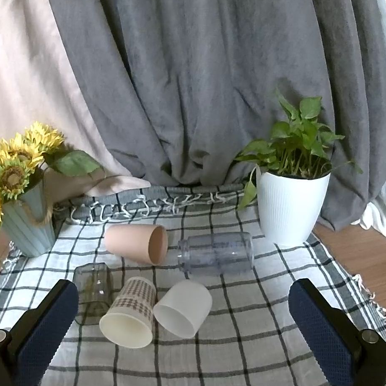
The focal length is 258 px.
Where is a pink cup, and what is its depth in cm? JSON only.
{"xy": [137, 243], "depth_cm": 43.6}
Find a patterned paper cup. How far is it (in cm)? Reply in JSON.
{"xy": [129, 314], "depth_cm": 29.6}
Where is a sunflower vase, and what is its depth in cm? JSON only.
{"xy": [28, 226], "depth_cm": 45.8}
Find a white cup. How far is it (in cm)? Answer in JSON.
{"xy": [184, 308], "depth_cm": 30.9}
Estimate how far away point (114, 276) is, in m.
0.446
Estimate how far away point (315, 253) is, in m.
0.435
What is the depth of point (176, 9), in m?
0.401
